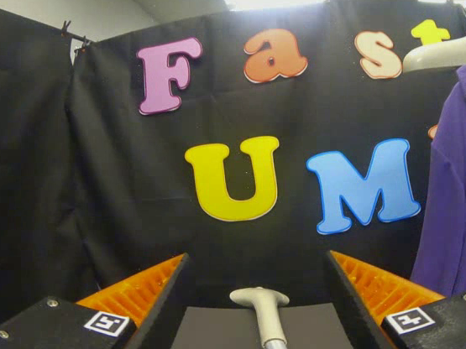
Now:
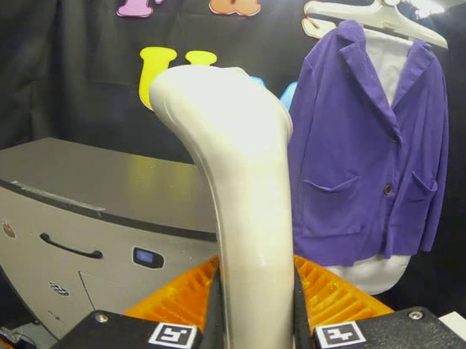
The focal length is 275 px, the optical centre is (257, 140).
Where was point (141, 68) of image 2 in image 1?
[193, 174]
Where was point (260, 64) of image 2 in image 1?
[331, 132]
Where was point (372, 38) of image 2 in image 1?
out of view
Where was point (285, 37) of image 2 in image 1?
[348, 88]
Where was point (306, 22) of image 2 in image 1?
[365, 61]
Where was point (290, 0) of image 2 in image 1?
[334, 41]
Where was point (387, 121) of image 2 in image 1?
out of view
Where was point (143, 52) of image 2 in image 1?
[189, 154]
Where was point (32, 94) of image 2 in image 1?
[76, 225]
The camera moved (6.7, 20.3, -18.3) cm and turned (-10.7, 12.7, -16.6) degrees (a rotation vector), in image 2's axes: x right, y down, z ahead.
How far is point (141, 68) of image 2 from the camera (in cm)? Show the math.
In image 1: (193, 174)
Lens distortion: too large to triangulate
Estimated depth ≈ 97.8 cm
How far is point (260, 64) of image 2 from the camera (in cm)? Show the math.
In image 1: (331, 132)
Lens distortion: too large to triangulate
Estimated depth ≈ 108.6 cm
